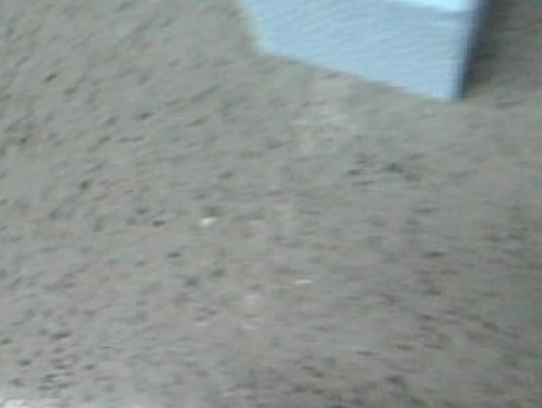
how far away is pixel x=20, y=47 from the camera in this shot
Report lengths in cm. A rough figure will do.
about 30cm
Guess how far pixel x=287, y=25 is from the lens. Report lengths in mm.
about 262mm
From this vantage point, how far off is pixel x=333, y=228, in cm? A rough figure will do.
about 27cm
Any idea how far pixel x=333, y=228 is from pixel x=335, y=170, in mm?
about 17mm
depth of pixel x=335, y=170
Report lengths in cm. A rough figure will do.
about 28cm
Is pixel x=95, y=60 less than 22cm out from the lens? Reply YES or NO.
NO
